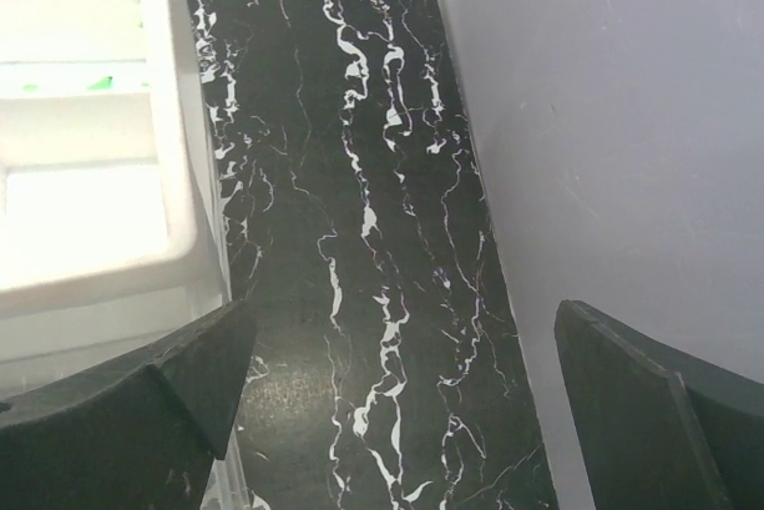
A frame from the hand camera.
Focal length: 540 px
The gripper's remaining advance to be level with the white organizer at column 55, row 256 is 4.0 centimeters.
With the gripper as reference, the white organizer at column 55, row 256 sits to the left.
